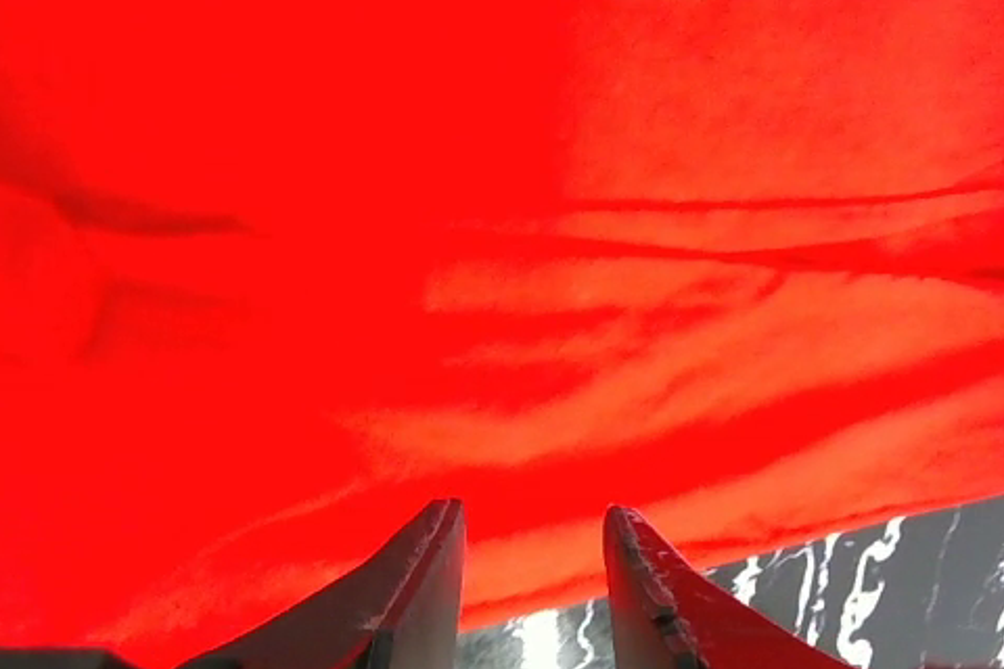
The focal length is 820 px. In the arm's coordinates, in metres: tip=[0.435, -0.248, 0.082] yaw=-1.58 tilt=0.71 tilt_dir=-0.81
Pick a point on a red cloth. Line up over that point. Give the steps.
Red cloth: at (764, 228)
Spot straight below the gripper: (393, 404)
Error right in the image ≈ 0.118 m
Error up in the image ≈ 0.034 m
Image right, in the arm's axes = (cos(yaw), sin(yaw)) = (cos(-1.58), sin(-1.58)) = (-0.009, -1.000)
Image up, in the arm's axes = (-sin(yaw), cos(yaw)) = (1.000, -0.009)
Move = error right × image right + error up × image up = 0.118 × (-0.009, -1.000) + 0.034 × (1.000, -0.009) = (0.033, -0.118) m
New position = tip + move = (0.435, -0.248) + (0.033, -0.118) = (0.468, -0.366) m
Distance to move = √(0.033² + (-0.118)²) = 0.123 m
Lined up already (within 0.02 m)? 0.123 ≥ 0.02, so no
